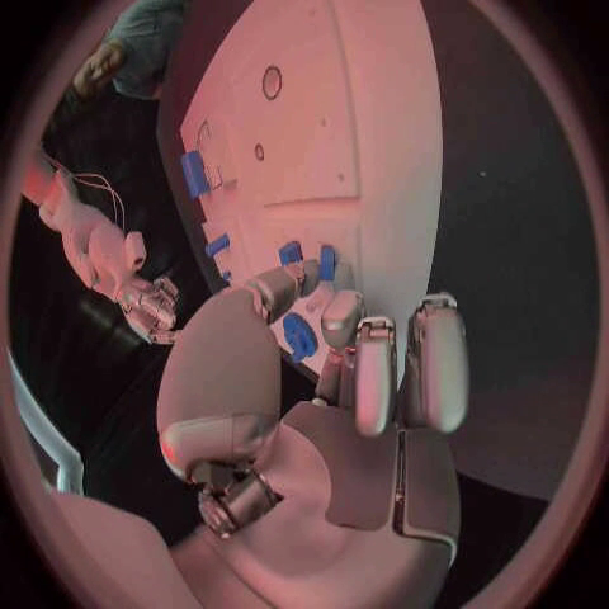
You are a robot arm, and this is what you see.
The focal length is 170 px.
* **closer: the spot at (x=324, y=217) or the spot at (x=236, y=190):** The spot at (x=324, y=217).
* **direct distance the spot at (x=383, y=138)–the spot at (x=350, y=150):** 21 mm.
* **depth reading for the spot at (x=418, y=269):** 103 mm.
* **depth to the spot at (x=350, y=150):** 88 mm.
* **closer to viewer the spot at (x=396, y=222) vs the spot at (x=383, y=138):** The spot at (x=383, y=138).
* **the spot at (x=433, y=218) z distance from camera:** 82 mm.
